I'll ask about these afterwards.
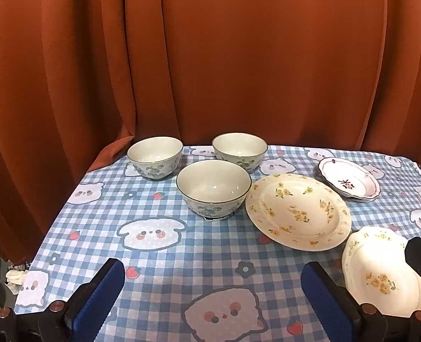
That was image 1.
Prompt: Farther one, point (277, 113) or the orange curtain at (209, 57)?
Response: Point (277, 113).

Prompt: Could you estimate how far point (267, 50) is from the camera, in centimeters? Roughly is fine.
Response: 47cm.

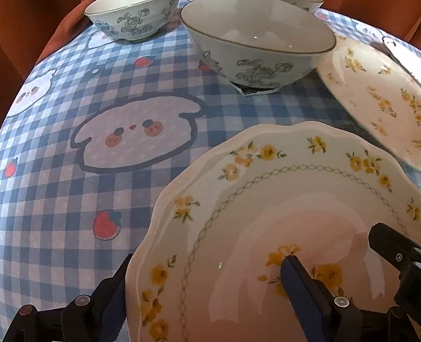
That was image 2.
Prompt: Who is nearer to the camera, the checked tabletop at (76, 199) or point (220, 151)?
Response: Point (220, 151).

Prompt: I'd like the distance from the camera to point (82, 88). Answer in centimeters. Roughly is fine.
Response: 21cm.

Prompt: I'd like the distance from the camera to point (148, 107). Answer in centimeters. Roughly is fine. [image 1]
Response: 53cm.

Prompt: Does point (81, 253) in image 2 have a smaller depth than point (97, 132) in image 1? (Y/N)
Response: Y.

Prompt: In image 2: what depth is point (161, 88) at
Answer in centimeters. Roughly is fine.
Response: 20cm.

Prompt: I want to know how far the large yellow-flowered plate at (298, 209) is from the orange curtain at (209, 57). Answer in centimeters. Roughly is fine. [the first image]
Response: 40cm.

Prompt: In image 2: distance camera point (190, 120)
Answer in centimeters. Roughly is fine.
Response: 18cm.

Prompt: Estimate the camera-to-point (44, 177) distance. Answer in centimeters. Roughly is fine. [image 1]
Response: 56cm.

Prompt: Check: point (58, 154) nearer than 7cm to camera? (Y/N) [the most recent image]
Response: N.

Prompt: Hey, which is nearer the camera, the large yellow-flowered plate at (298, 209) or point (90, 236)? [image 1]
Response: Point (90, 236).

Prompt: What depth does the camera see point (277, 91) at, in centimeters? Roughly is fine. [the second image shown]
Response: 19cm.

